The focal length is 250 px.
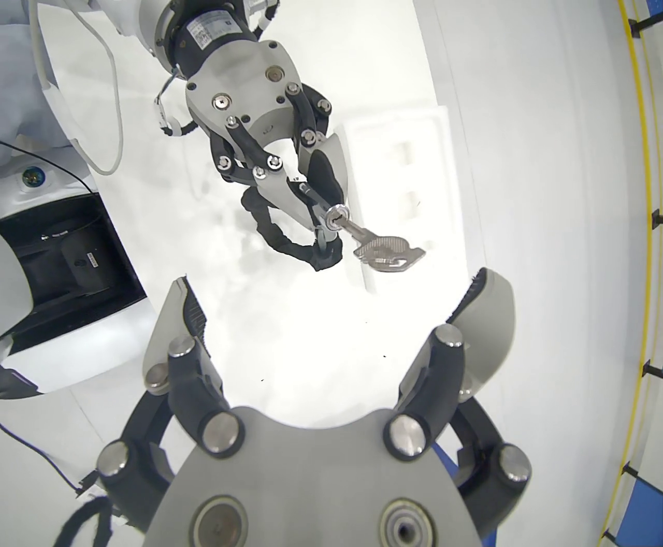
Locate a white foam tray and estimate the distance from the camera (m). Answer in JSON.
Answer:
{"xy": [414, 156], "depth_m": 0.439}

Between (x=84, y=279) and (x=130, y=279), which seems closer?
(x=84, y=279)

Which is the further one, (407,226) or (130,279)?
(130,279)

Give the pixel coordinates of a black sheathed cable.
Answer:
[283,239]

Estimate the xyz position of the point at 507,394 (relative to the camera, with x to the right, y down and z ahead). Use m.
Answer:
(1.215, 0.851, 1.505)

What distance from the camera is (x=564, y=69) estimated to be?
132.7 centimetres

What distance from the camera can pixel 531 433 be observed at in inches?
64.32

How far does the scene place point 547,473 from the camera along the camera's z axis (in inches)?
70.43

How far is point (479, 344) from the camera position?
7.5cm

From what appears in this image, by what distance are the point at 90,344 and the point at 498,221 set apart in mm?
1786

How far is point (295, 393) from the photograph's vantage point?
487 millimetres

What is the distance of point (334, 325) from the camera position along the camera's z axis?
19.08 inches

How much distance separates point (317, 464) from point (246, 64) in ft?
0.687

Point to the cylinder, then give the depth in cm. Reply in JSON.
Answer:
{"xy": [333, 217], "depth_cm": 15.9}

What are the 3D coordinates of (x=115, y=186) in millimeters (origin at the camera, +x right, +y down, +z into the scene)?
(-308, -115, 359)

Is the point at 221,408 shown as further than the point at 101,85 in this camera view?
No

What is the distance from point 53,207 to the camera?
553 mm

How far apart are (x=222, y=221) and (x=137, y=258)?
0.468 ft

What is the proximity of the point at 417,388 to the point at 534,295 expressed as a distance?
75.21 inches

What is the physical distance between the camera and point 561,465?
1.834m
